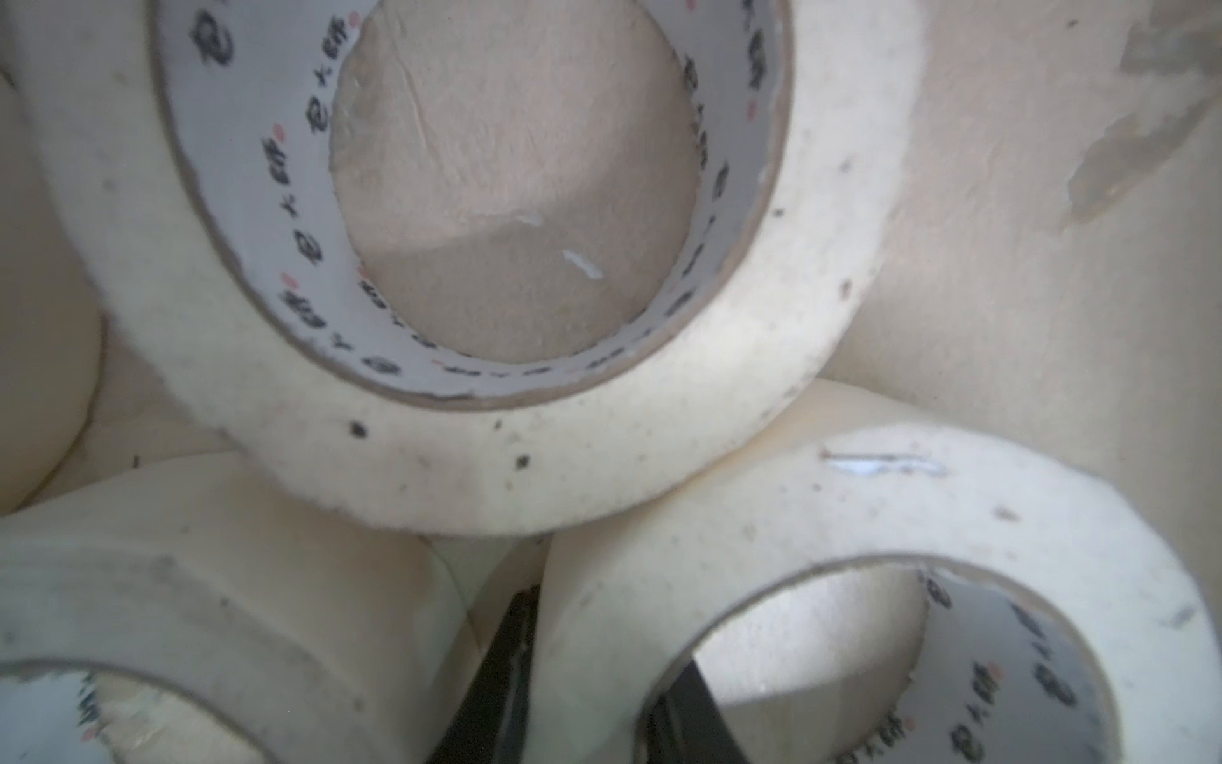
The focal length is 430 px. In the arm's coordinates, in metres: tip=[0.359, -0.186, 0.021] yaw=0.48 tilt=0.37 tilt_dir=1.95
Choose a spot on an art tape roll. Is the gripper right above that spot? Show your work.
Art tape roll: pixel (1067, 664)
Where the gripper would land: (594, 613)
Offset right in the image ≈ 0.074 m
Offset up in the image ≈ 0.009 m (measured in the arm's xy plane; from this camera angle, the point appears below the landing spot)
Image right, in the arm's axes = (cos(yaw), sin(yaw)) = (cos(0.48), sin(0.48)) = (0.887, 0.462)
Image up, in the arm's axes = (-sin(yaw), cos(yaw)) = (-0.462, 0.887)
Move = offset right × image right + offset up × image up = 0.074 × (0.887, 0.462) + 0.009 × (-0.462, 0.887) = (0.061, 0.042) m
New position = tip + move = (0.359, -0.186) + (0.061, 0.042) = (0.420, -0.144) m
Distance to move = √(0.061² + 0.042²) = 0.074 m
Lined up (within 0.02 m)? 0.074 ≥ 0.02, so no
